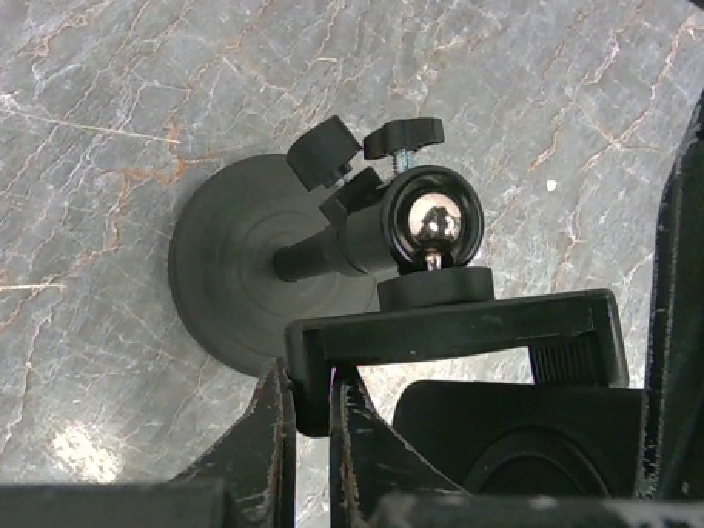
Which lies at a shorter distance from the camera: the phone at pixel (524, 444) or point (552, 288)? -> The phone at pixel (524, 444)
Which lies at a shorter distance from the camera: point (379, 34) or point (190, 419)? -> Point (190, 419)
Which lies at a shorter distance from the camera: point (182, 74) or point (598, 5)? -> Point (182, 74)
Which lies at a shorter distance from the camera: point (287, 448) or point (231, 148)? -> Point (287, 448)
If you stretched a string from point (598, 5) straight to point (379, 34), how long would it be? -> 15 centimetres
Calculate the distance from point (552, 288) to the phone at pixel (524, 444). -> 25 centimetres
